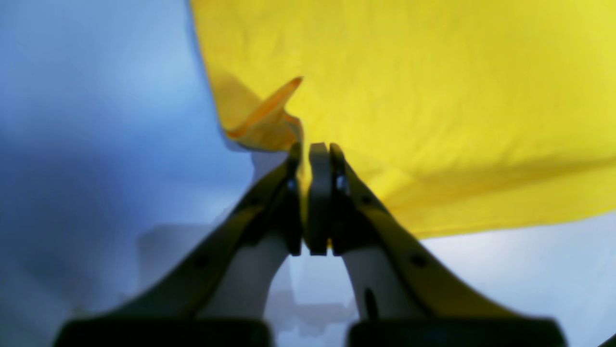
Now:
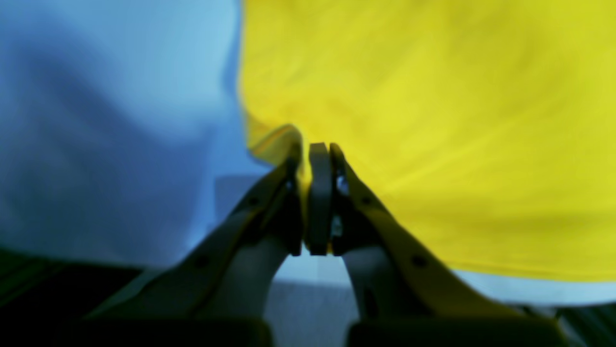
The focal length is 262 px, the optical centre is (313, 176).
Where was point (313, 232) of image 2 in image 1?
on the gripper
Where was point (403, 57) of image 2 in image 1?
hidden
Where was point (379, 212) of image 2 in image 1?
on the gripper
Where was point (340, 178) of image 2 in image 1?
on the gripper
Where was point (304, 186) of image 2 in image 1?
moved
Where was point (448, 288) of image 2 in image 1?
on the gripper
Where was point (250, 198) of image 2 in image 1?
on the gripper
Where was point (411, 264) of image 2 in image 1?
on the gripper
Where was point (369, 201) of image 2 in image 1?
on the gripper
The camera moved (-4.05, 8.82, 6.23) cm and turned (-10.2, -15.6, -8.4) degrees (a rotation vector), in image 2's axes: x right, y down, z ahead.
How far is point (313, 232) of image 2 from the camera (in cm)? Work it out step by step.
Match in image 1: it moves with the camera, so can't triangulate
Depth by eye ≈ 9.7 cm
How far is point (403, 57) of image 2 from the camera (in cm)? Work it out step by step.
Match in image 1: hidden, so can't triangulate
Depth by eye ≈ 14.3 cm
